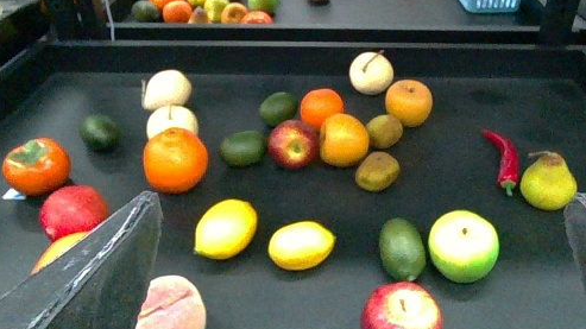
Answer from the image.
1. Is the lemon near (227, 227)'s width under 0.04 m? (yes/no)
No
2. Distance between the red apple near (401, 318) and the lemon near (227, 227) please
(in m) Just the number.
0.24
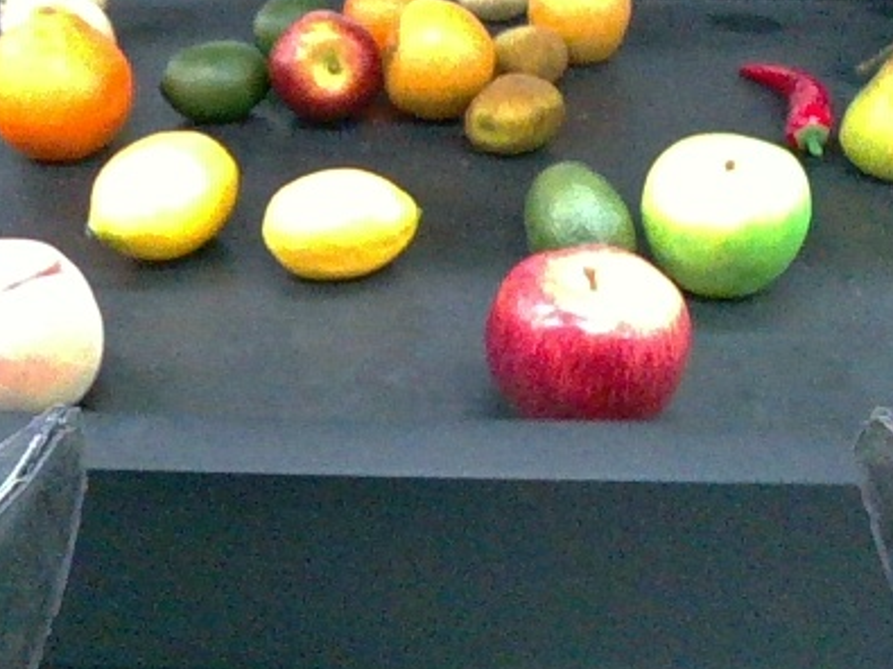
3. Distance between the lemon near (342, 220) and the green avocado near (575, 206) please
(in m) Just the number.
0.12
